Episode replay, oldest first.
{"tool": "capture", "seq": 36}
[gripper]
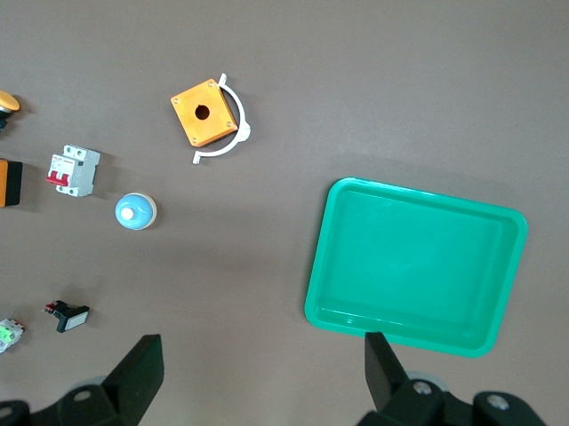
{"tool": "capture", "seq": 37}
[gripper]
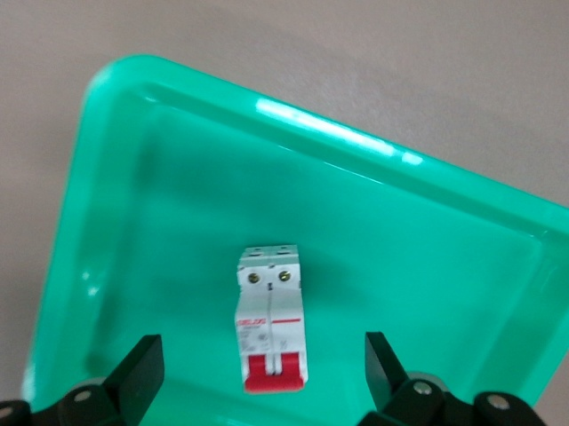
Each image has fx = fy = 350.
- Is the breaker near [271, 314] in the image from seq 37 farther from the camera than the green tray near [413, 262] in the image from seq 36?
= no
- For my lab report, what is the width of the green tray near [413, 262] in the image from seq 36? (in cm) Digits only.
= 33.0
